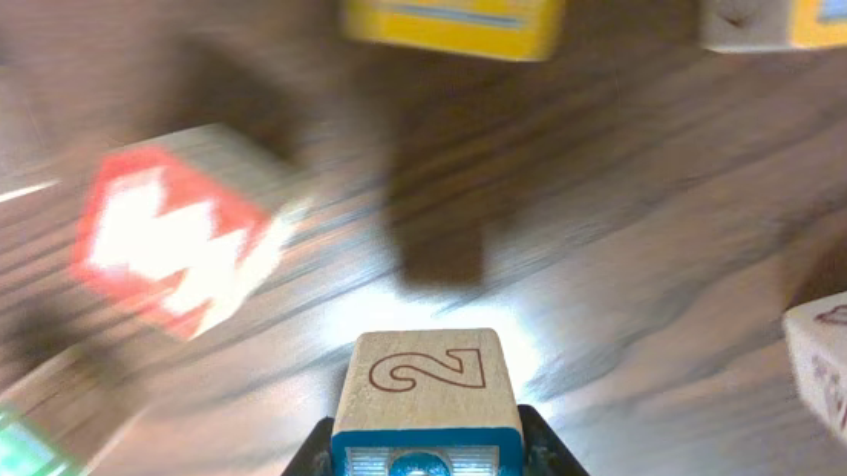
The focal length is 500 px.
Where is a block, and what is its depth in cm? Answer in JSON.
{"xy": [426, 443], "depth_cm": 7.5}
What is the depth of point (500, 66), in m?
0.110
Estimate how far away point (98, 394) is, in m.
0.151
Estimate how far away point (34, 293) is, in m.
0.145
